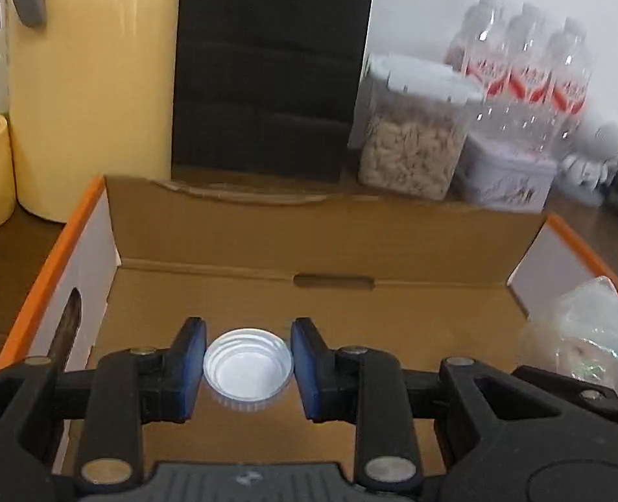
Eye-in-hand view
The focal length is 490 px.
Does the yellow thermos jug @ 98,37 or the white bottle cap @ 248,365 sit farther from the camera?
A) the white bottle cap B) the yellow thermos jug
=> B
Need to know the nearer one: the black paper bag @ 273,11 or the open cardboard box @ 319,245.
A) the open cardboard box B) the black paper bag
=> A
The food jar @ 416,128 to the surface at 126,144, how far?
A) 0.273m B) 0.186m
=> A
The food jar @ 416,128 vs the surface at 500,358: is the first one farther from the camera?
A) No B) Yes
=> B
